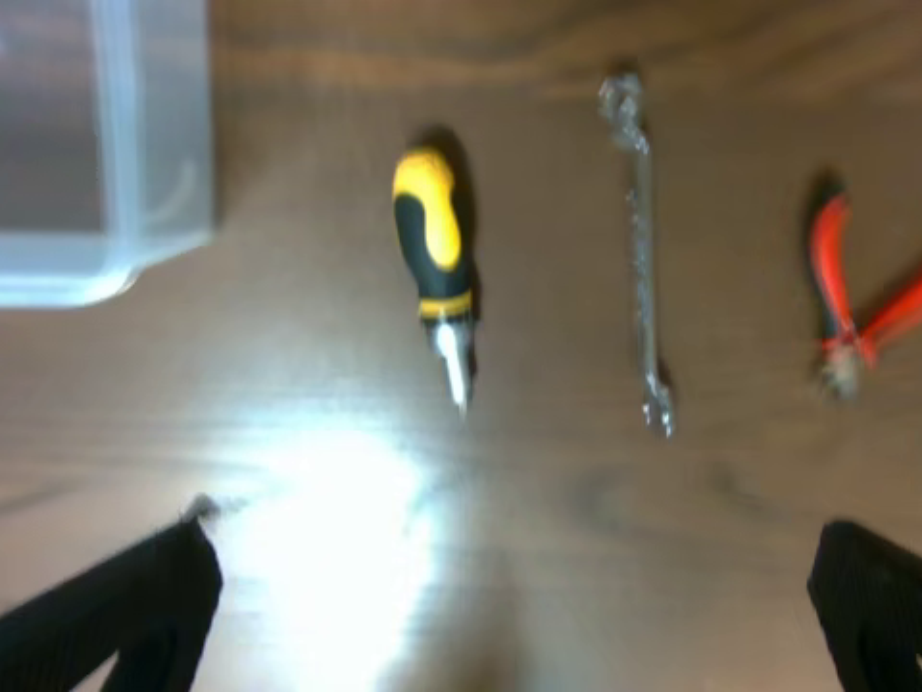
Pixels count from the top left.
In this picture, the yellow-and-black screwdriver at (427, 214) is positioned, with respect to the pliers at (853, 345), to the left.
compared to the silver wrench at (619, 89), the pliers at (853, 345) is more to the right in this shot.
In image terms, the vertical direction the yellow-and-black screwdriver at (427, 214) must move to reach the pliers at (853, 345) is down.
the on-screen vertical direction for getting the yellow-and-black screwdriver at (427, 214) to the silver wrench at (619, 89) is up
